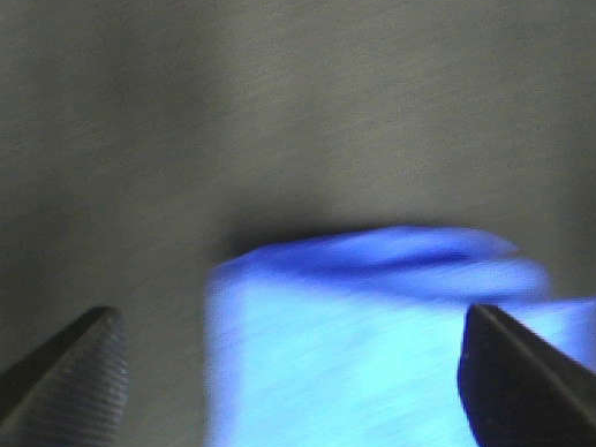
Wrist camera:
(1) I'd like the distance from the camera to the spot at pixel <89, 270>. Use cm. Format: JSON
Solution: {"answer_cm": 23.4}
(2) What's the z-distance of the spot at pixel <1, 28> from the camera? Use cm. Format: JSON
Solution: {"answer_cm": 21.3}
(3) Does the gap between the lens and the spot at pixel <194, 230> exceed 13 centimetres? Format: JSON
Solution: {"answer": true}
